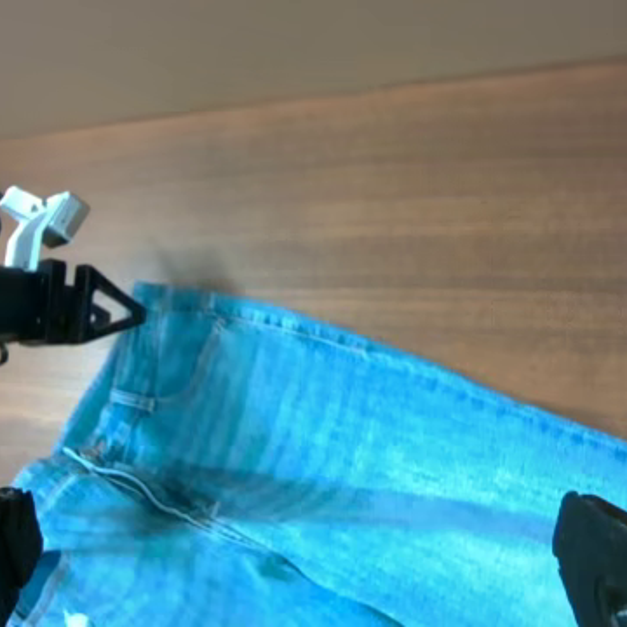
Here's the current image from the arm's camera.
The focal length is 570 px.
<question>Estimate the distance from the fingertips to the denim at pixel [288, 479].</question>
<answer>38.8 cm.</answer>
